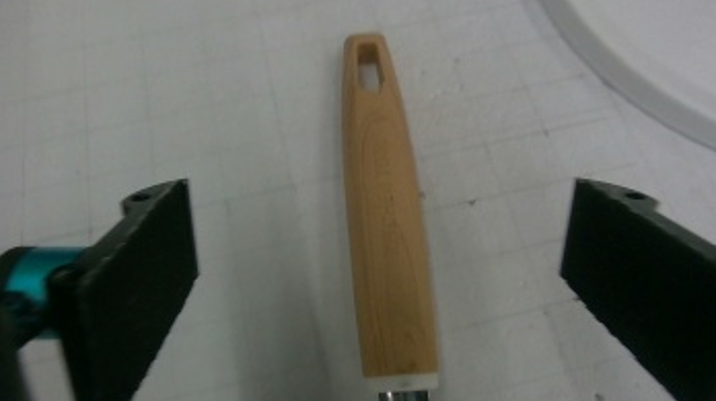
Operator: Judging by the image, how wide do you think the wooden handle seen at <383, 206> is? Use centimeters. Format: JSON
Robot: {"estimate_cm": 2.2}
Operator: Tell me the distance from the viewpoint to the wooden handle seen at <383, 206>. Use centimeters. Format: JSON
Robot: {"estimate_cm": 13.5}
